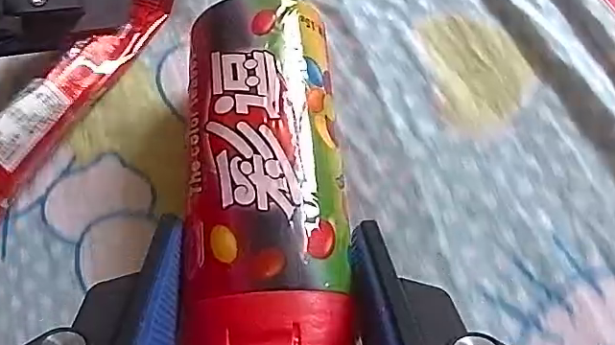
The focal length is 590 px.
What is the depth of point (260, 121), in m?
0.121
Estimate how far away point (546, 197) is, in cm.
12.2
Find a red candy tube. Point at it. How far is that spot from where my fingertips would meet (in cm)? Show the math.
Where the fingertips would meet: pixel (272, 253), depth ≈ 12.9 cm
Red candy tube: pixel (265, 153), depth ≈ 11.7 cm
Ahead = object depth − fingertip depth = 11.7 − 12.9 = -1.2 cm
Right of the fingertips ≈ -0.2 cm
Down from the fingertips ≈ -2.4 cm
Total distance = √(ahead² + right² + down²) = √((-1.2)² + (-0.2)² + (-2.4)²) = 2.7 cm
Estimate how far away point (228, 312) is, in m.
0.102
